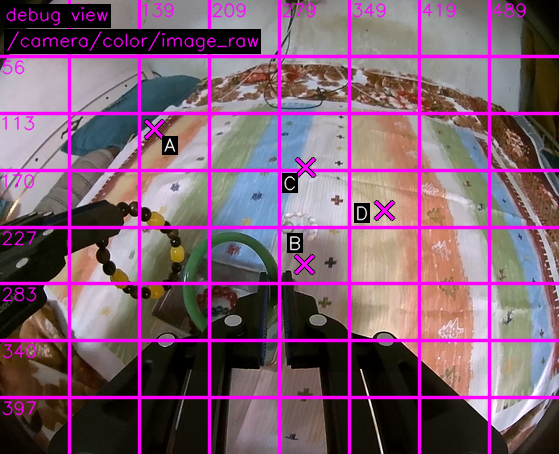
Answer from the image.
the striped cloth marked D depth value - 12.9 in
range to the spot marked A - 27.1 in
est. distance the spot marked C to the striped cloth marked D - 6.9 in
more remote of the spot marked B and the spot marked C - the spot marked C
